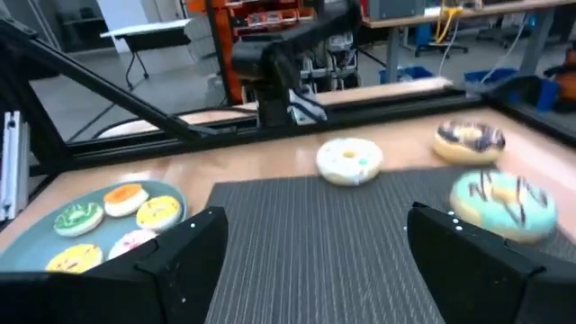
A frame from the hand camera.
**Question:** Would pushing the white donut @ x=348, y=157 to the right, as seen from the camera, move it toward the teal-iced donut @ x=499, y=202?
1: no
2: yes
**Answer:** 2

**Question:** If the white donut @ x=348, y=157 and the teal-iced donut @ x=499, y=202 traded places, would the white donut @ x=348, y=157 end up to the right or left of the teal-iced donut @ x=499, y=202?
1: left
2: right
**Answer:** 2

